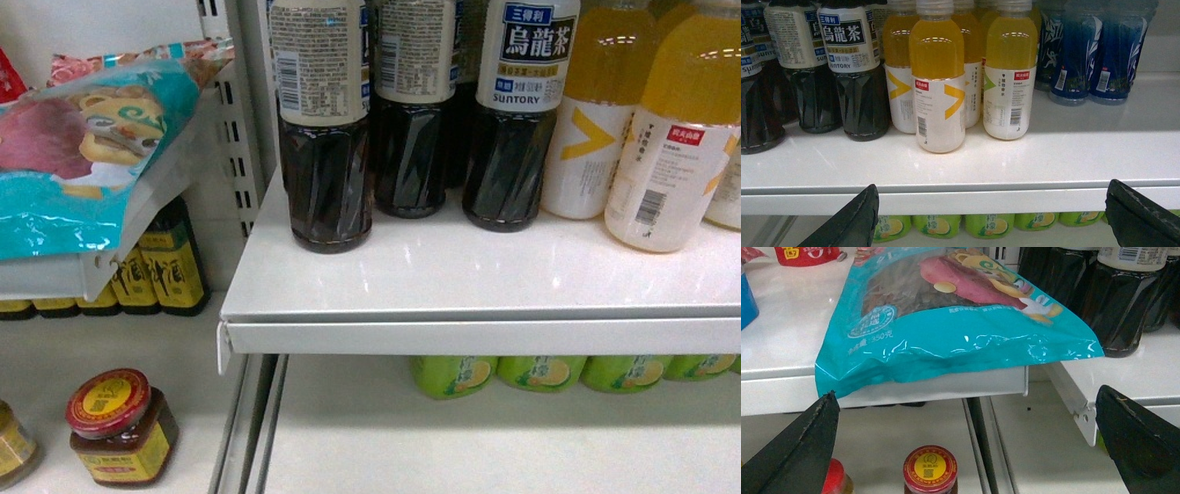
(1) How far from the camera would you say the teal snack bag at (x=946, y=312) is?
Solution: 9.5 inches
